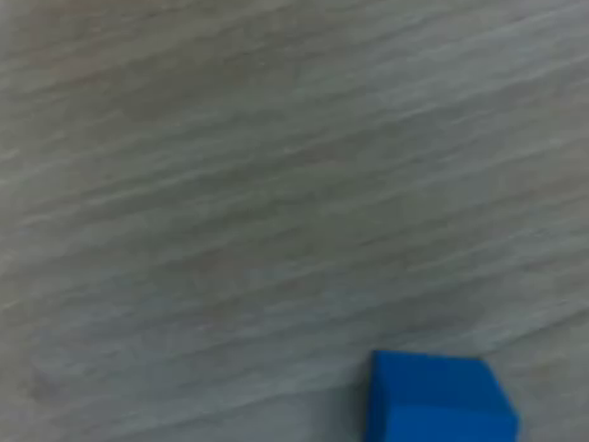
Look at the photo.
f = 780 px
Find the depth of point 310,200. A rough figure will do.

Maybe 0.17 m.

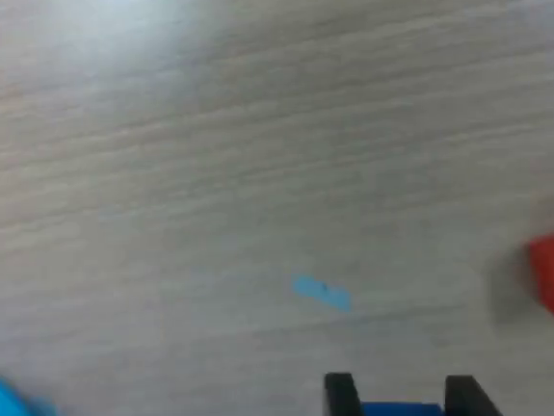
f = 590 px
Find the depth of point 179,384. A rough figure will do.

Maybe 0.24 m.

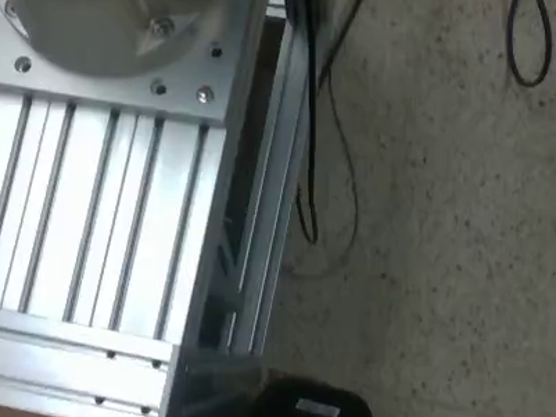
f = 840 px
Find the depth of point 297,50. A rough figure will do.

Maybe 1.20 m.

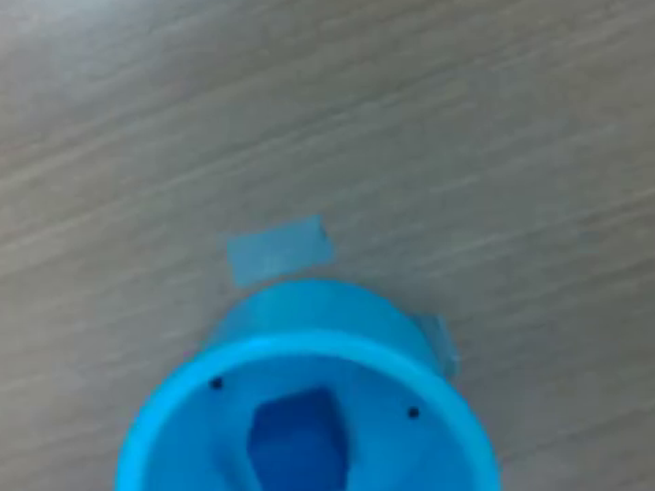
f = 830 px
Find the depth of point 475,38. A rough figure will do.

Maybe 0.25 m.

